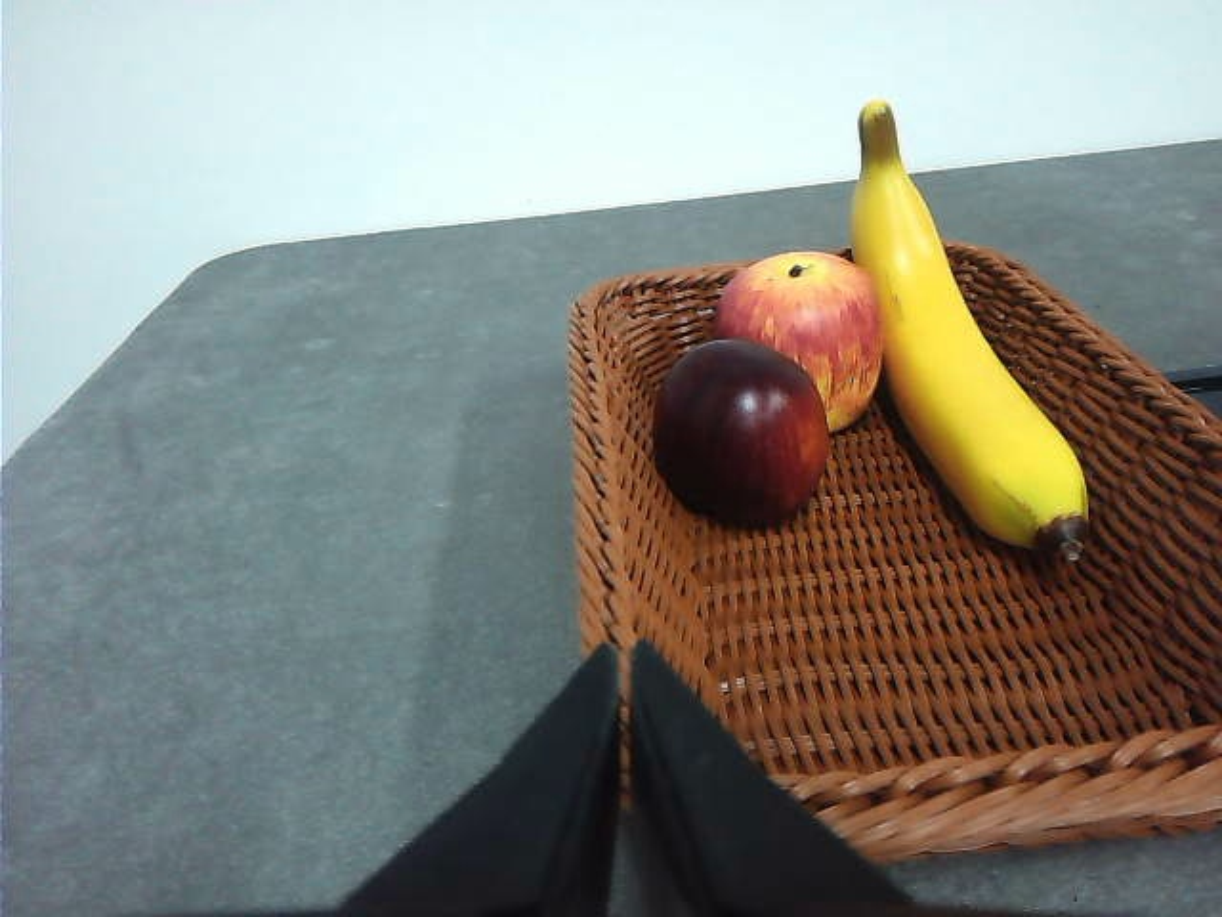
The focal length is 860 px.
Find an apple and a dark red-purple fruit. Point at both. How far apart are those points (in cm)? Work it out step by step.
Apple: pixel (804, 304), depth ≈ 33.5 cm
Dark red-purple fruit: pixel (739, 419), depth ≈ 29.5 cm
Difference across the image ≈ 5.5 cm
Depth difference = 33.5 - 29.5 = 4.0 cm
Total distance = √(difference across the image² + depth difference²) = √(5.5² + 4.0²) = 6.8 cm
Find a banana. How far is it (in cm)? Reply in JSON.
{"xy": [999, 453], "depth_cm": 29.2}
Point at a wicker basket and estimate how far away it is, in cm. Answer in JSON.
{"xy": [951, 688], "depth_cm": 25.5}
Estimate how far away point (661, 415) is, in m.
0.319
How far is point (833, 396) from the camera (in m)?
0.344
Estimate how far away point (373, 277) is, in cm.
62.0
